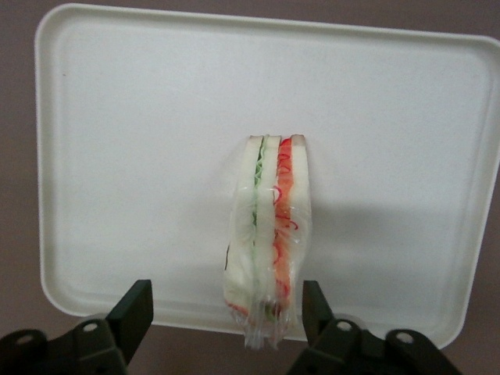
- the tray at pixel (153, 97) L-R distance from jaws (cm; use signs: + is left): 6.9
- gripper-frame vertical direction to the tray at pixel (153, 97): up
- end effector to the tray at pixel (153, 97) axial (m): 0.109
